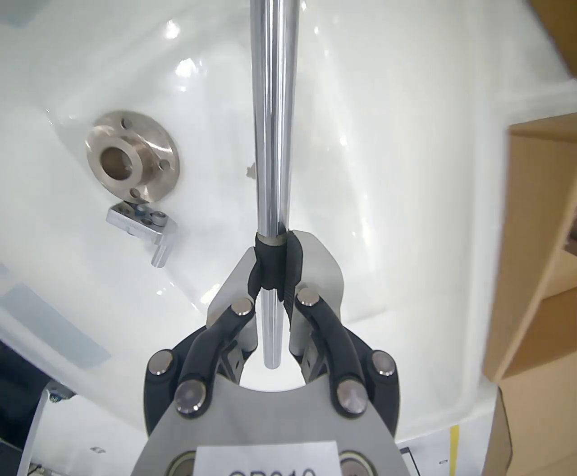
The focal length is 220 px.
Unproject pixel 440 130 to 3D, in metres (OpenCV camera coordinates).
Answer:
(0.112, -0.075, 0.148)

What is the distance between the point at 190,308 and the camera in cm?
20.9

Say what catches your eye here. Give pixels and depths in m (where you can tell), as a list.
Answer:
- clear plastic tray (406, 134)
- round flange (132, 155): 0.134 m
- small grey bracket (141, 224): 0.155 m
- steel rod (270, 112): 0.077 m

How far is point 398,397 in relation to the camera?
0.06 metres

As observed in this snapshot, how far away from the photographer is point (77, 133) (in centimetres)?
13.4

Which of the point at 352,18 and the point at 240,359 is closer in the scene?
the point at 240,359

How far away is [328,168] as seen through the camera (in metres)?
0.16

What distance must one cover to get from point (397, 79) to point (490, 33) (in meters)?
0.07

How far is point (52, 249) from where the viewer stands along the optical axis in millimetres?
170

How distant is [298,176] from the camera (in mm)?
157

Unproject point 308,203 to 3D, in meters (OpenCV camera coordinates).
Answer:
(0.019, -0.024, 0.167)

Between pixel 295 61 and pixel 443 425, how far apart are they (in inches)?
22.17

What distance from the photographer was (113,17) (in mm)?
107

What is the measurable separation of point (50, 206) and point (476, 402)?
0.60m

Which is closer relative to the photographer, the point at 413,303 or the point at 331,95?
the point at 331,95

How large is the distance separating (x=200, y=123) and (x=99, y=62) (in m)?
0.07

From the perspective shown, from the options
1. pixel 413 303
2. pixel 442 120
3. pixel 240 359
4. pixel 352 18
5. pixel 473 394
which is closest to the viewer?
pixel 240 359

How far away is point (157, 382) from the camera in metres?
0.06
